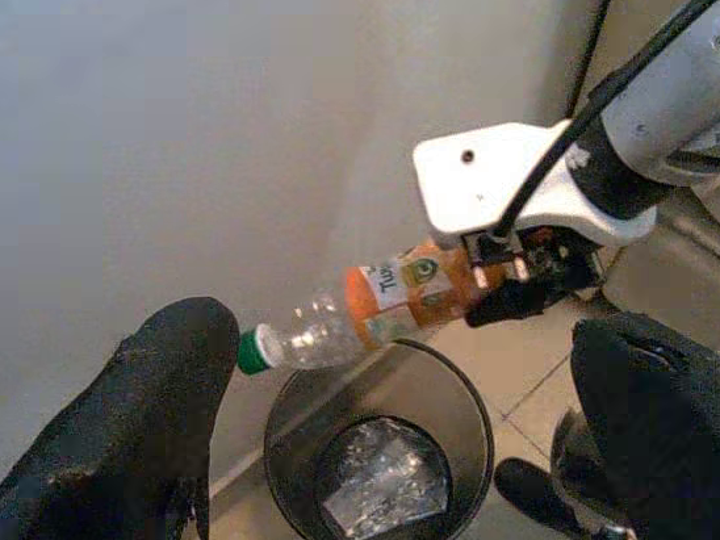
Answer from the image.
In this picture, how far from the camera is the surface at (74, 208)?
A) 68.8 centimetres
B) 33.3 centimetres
B
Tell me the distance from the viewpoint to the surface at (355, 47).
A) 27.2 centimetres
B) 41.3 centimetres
B
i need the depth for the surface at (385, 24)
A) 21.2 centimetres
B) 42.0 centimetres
B
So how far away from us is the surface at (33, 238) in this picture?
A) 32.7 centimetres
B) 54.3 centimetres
A
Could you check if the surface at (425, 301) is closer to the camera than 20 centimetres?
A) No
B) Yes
A
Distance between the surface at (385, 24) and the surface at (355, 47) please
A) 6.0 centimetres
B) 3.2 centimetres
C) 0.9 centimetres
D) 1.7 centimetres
B
